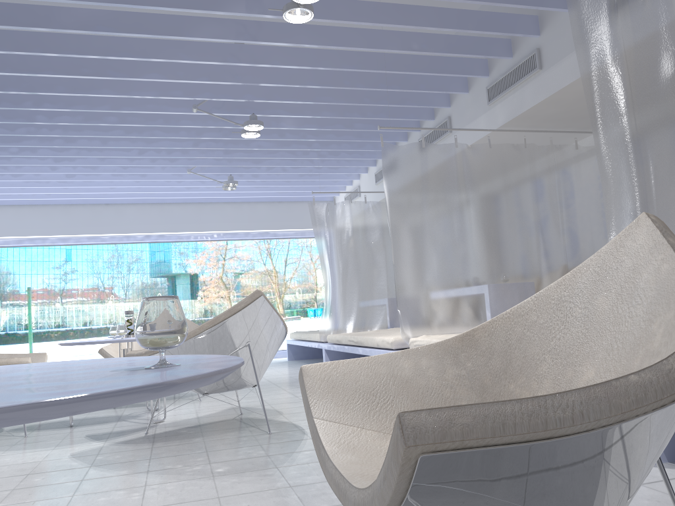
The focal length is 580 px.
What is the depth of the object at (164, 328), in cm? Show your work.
Opposite edges: (160, 296), (160, 368)
Actual span ≈ 9.5 cm
Span in pixels = 368 - 296 = 72 px
Distance = focal length · actual span / span in pixels = 580 · 9.5 / 72 = 76.5 cm
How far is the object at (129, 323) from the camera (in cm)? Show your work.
Opposite edges: (129, 310), (129, 337)
Actual span ≈ 18.1 cm
Span in pixels = 337 - 310 = 27 px
Distance = focal length · actual span / span in pixels = 580 · 18.1 / 27 = 388.8 cm
